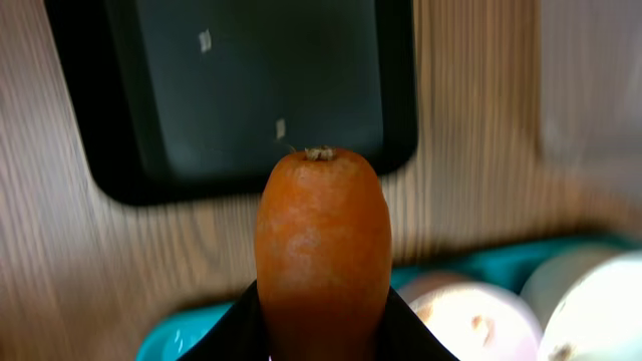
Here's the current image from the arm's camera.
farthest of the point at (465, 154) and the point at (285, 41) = point at (465, 154)
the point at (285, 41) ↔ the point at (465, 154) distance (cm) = 15.1
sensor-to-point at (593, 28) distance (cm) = 22.8
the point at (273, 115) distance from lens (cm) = 21.8
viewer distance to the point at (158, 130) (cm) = 21.4
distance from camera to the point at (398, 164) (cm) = 20.9
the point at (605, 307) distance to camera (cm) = 26.9
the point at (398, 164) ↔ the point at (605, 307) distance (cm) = 22.8
